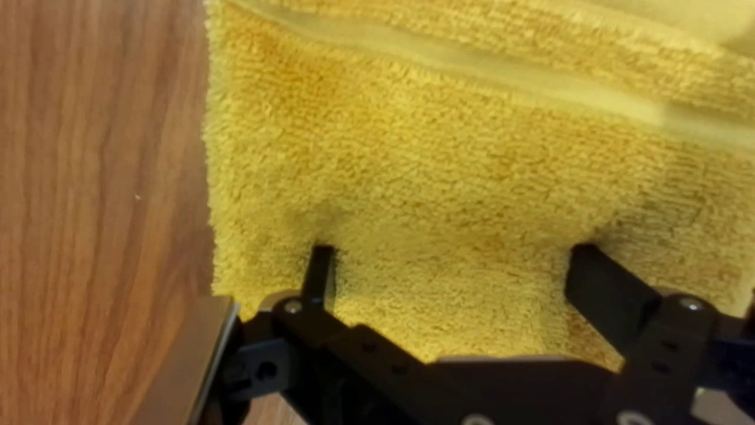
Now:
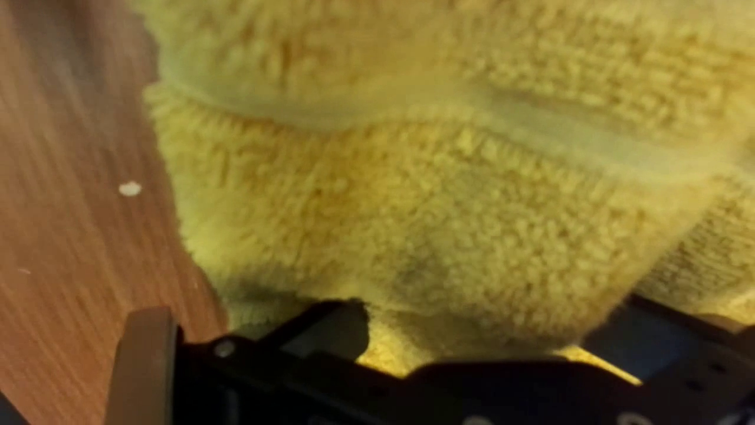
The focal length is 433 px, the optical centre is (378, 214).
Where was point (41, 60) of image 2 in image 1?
[23, 399]
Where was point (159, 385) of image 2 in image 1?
on the gripper
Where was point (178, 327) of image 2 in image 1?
on the gripper
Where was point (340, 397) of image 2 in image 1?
on the gripper
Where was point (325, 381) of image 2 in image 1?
on the gripper
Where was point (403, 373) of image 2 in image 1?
on the gripper
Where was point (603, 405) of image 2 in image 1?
on the gripper
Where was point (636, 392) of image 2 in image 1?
on the gripper
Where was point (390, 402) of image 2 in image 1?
on the gripper
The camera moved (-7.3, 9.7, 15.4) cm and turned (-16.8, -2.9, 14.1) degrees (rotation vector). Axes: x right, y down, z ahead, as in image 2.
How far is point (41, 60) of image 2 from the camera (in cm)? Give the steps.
In image 1: (23, 399)
Lens distortion: small
With the camera's turn undone = (23, 399) rotated by (16.8, 2.9, -14.1) degrees = (123, 325)
Parallax in y = 325 - 60 = 265 px
Pixels from centre = 325 - 214 = 111 px
Depth = (focal length × move down - pixels from centre × move ahead) / parallax = (433 × 9.7 - 111 × 15.4) / 265 = (4200.1 - 1709.4) / 265 = 2490.7 / 265 = 9.4 cm
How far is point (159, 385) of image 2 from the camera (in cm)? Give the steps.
In image 1: it moves with the camera, so can't triangulate
Estimated depth ≈ 8.4 cm
